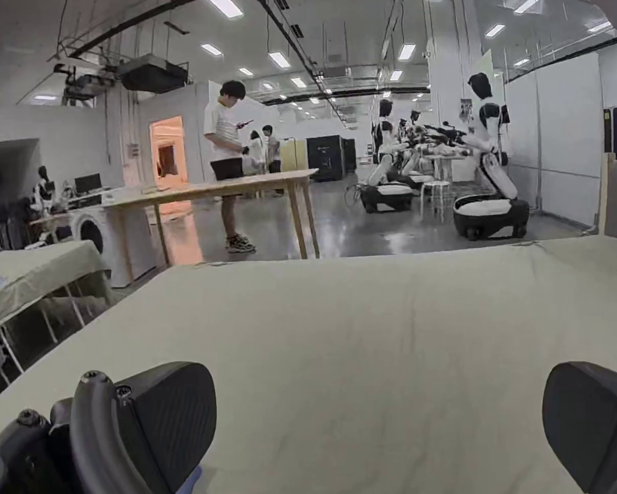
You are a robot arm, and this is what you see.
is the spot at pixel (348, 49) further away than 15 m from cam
No.
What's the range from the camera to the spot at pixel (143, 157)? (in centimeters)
692.4 cm.
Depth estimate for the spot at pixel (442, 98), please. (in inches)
189.9 in.
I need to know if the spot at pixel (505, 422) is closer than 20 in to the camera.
Yes.
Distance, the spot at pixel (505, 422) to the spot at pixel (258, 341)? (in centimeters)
53.0 cm.
